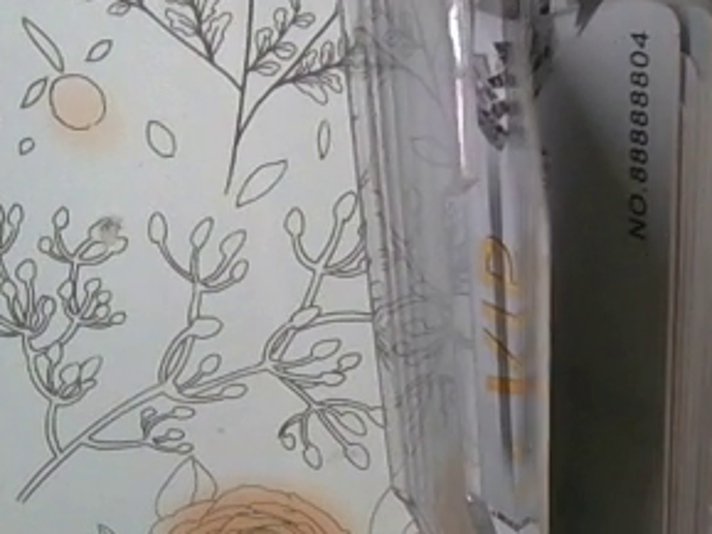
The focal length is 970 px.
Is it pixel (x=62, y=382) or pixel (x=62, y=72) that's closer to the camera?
Between pixel (x=62, y=382) and pixel (x=62, y=72), the one closer to the camera is pixel (x=62, y=72).

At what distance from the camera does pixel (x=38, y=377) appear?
From the viewpoint of this photo, pixel (x=38, y=377) is 185 mm away.

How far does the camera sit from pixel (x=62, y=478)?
Pixel (x=62, y=478) sits 194 mm from the camera.

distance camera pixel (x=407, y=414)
In this image, the depth of pixel (x=407, y=414) is roughly 181 mm.

